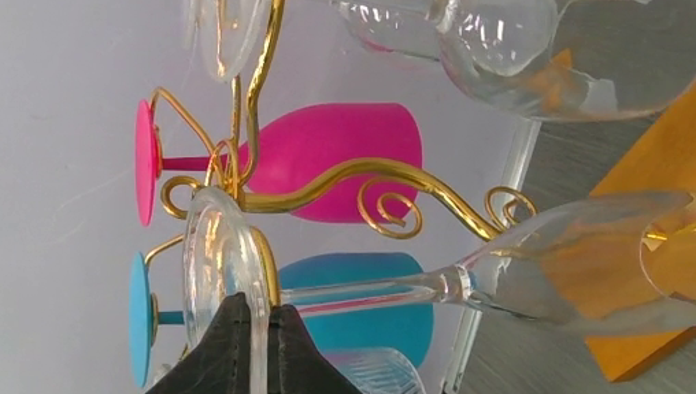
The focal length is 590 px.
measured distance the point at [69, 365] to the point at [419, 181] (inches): 15.8
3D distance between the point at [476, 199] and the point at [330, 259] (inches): 12.9
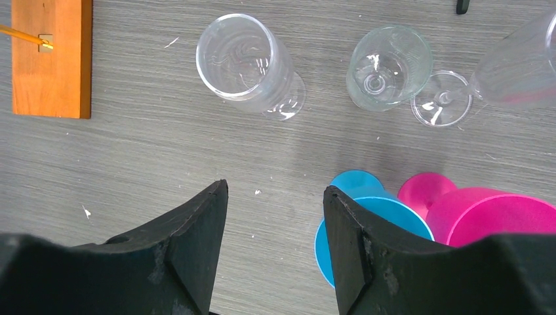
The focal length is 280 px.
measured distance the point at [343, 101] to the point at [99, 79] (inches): 14.1
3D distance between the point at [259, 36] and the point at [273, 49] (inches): 1.0
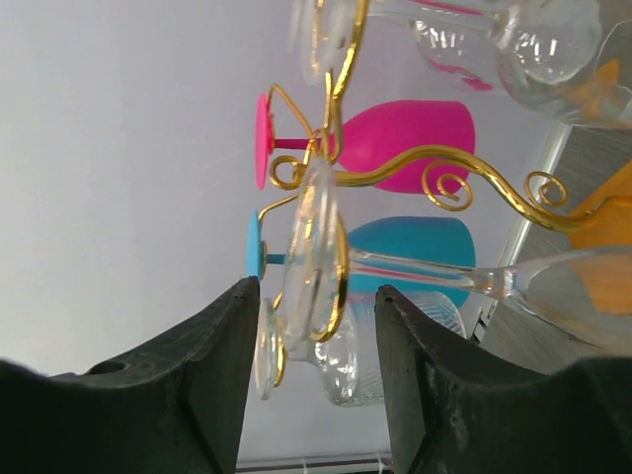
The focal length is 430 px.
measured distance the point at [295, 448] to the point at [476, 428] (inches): 31.9
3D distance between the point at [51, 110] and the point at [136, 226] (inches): 6.1
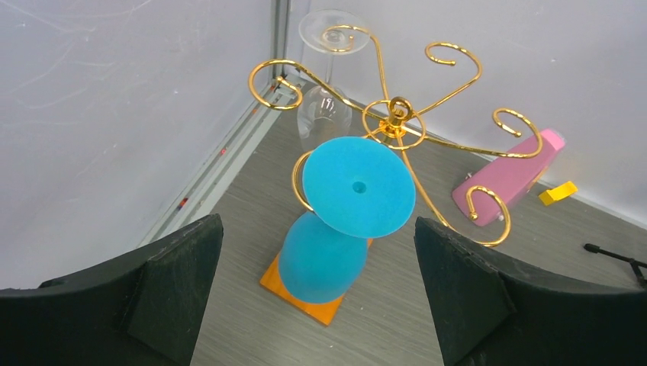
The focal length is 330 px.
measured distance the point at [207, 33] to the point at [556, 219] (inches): 28.7
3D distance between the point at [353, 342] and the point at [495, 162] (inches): 14.8
